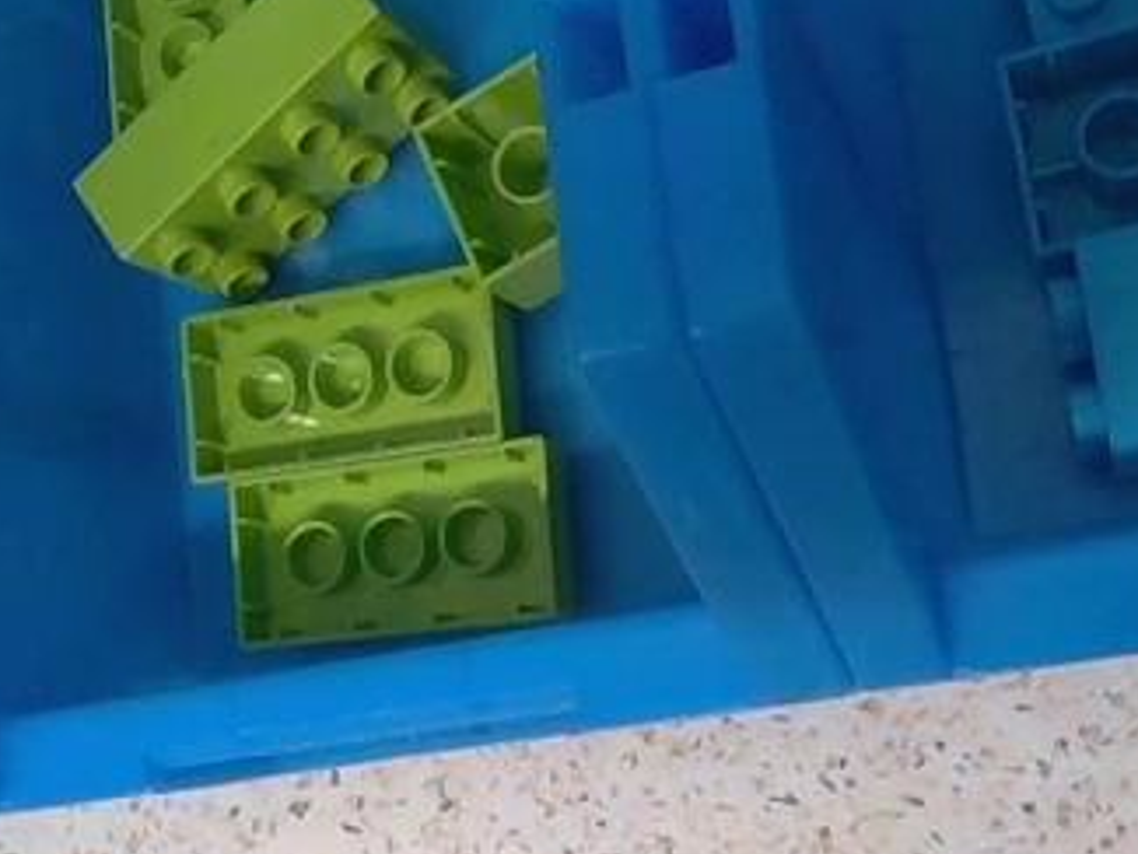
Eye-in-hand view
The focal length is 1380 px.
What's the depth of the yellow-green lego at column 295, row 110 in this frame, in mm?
235 mm
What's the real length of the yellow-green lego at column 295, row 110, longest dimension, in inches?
2.5 in
